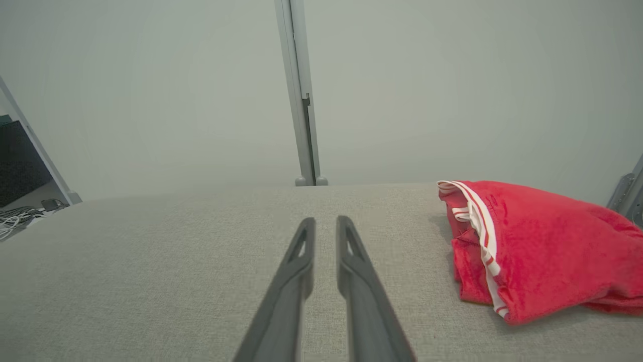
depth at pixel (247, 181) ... 0.893 m
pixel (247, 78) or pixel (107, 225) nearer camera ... pixel (107, 225)
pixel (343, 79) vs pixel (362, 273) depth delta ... 0.613 m
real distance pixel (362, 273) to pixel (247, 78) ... 0.781 m
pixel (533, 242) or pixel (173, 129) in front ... pixel (533, 242)
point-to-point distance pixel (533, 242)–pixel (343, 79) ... 0.602 m
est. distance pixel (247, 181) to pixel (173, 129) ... 0.291 m
